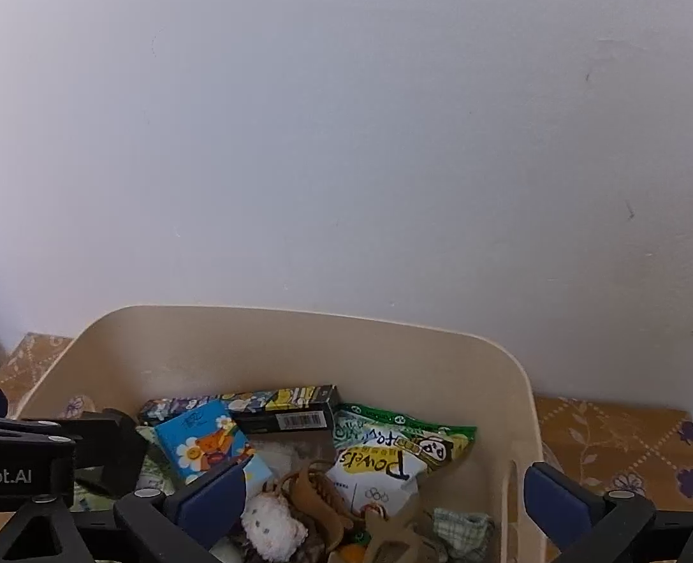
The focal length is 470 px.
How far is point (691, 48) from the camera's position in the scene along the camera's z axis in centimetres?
20.2

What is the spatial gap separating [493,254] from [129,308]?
271 mm

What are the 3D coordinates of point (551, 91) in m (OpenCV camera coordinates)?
(0.117, -0.117, 0.247)

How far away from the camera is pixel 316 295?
373mm

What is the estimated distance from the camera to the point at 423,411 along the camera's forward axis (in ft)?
1.070

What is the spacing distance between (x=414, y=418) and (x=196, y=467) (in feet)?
0.506

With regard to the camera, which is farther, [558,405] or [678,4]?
[558,405]

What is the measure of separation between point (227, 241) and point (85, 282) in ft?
0.593

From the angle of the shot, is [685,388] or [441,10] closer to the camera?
[441,10]

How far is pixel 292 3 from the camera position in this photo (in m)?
0.250

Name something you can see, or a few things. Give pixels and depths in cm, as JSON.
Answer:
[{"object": "white plush toy", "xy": [270, 526], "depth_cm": 22.8}, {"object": "checked cloth", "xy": [462, 532], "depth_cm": 22.6}]

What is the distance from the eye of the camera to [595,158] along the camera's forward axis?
0.859 ft

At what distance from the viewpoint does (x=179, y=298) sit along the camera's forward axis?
0.407m

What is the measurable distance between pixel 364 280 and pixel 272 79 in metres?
0.161

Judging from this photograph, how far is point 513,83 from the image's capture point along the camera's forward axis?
0.251 metres

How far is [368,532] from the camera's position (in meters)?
0.232

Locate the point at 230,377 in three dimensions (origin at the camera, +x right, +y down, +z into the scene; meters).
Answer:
(-0.091, 0.072, 0.355)
